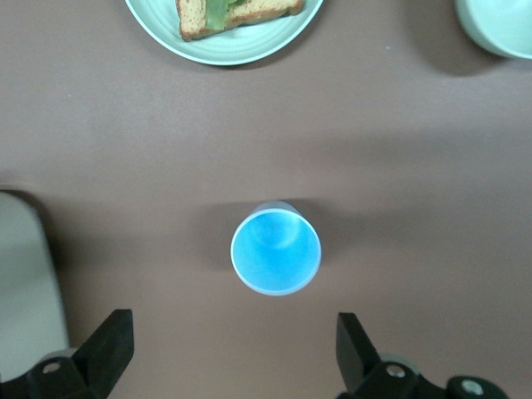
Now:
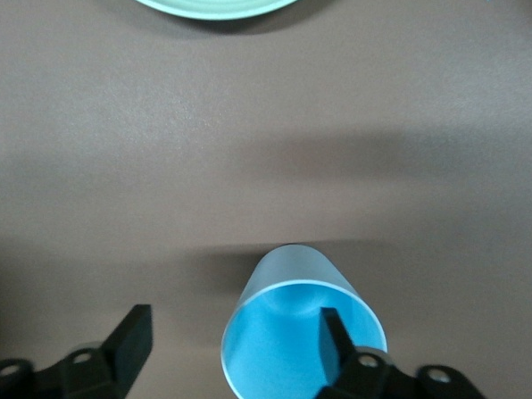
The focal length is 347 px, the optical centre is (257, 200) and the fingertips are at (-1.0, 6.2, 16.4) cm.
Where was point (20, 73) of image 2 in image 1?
[100, 95]
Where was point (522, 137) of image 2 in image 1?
[413, 132]
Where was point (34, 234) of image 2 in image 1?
[106, 197]
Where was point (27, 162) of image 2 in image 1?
[103, 151]
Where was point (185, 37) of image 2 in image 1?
[204, 73]
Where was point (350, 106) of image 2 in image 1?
[308, 114]
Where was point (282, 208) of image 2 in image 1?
[267, 178]
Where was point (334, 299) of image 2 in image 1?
[297, 234]
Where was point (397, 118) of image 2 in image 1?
[338, 121]
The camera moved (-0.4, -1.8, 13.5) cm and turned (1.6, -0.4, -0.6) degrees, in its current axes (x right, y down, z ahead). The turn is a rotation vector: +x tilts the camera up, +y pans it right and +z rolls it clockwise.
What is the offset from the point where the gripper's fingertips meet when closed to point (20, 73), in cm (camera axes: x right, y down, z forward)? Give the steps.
In image 1: (100, 95)
Lens distortion: small
Corrected for the turn = (100, 95) rotated by (-1.6, 0.4, 0.6) degrees = (105, 104)
Disparity in x = 105 - 20 = 85 px
Pixels from centre = 105 - 257 = -152 px
Depth = (focal length * move right - pixels from centre * move ahead) / disparity = (347 * (-0.4) - (-152) * 13.5) / 85 = (-138.8 - (-2052)) / 85 = 1913.2 / 85 = 22.5 cm
Right of the camera: about -15.6 cm
Down from the camera: about -8.3 cm
From the fingertips = (right, down, depth) - fingertips = (-15.6, -8.3, 22.5) - (-1.0, 6.2, 16.4) = (-14.6, -14.5, 6.1) cm
Between the fingers? no
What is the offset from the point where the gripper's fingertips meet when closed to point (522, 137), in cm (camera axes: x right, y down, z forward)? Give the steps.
In image 1: (413, 132)
Lens distortion: small
Corrected for the turn = (413, 132) rotated by (-1.6, 0.4, 0.6) degrees = (416, 143)
Disparity in x = 416 - 522 = -106 px
Pixels from centre = 416 - 257 = 159 px
Depth = (focal length * move right - pixels from centre * move ahead) / disparity = (347 * (-0.4) - 159 * 13.5) / (-106) = (-138.8 - 2146.5) / (-106) = -2285.3 / (-106) = 21.6 cm
Right of the camera: about 16.7 cm
Down from the camera: about -4.0 cm
From the fingertips = (right, down, depth) - fingertips = (16.7, -4.0, 21.6) - (-1.0, 6.2, 16.4) = (17.7, -10.2, 5.2) cm
Between the fingers? no
